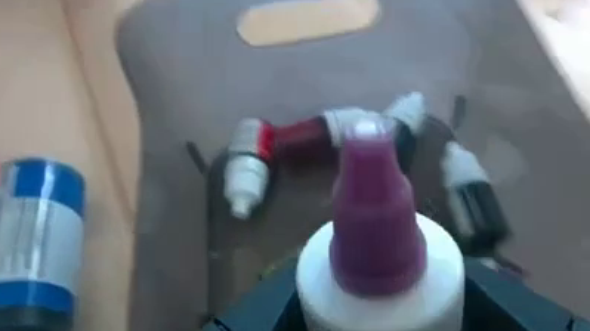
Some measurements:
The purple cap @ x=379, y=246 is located 3.8 cm from the end effector's fingertips.
